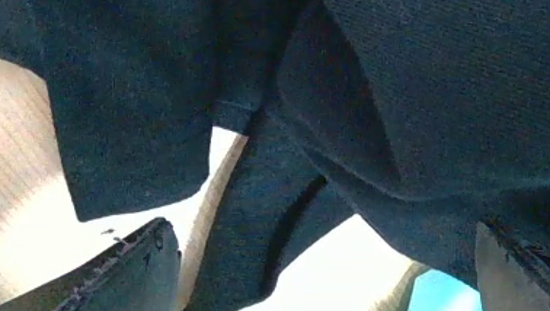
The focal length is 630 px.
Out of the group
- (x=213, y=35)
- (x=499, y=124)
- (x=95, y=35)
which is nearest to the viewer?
(x=499, y=124)

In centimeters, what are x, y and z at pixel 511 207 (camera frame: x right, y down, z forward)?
(5.5, 1.2, 14.2)

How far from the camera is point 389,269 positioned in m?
0.249

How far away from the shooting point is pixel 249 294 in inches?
7.90

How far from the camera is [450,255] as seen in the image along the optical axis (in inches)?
6.58

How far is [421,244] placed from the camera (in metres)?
0.170

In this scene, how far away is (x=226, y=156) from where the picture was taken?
0.208 meters

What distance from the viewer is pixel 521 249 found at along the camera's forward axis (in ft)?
0.389

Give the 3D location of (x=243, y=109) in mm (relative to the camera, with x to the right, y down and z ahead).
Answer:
(-10, -15, 208)

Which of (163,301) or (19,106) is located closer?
(163,301)

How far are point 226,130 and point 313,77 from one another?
6.7 cm

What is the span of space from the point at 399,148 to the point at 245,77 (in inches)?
4.07

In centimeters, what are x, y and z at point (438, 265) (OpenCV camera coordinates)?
(4.6, 3.1, 17.2)

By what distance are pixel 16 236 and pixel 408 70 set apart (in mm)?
122

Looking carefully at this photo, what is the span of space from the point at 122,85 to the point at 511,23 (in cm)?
10.4

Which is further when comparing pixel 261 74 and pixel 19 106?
pixel 261 74

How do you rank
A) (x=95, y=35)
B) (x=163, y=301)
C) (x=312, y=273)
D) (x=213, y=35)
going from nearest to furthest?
(x=163, y=301) < (x=95, y=35) < (x=213, y=35) < (x=312, y=273)

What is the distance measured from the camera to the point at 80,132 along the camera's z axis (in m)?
0.163

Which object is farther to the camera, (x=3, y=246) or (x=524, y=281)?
(x=3, y=246)

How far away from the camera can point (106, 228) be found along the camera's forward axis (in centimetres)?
18.9

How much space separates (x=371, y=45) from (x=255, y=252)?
0.111 metres

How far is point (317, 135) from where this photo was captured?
14.8cm

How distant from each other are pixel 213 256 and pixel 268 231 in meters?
0.020
